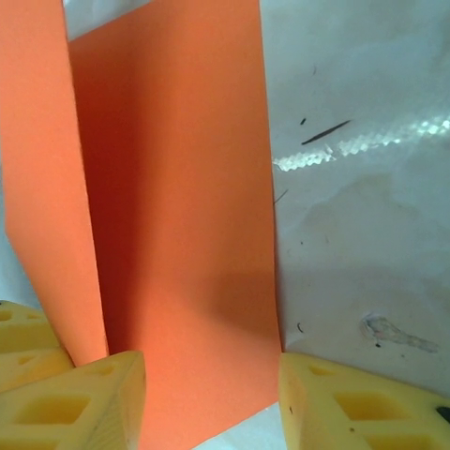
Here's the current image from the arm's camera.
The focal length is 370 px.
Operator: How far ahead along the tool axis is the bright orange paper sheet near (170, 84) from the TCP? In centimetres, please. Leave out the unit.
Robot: 2.8
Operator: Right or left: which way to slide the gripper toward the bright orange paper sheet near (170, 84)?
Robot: left
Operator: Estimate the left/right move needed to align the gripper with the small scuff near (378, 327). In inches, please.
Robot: 1.3 to the right
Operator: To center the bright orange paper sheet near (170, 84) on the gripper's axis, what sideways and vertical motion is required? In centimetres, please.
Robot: 1.1 to the left and 6.5 up
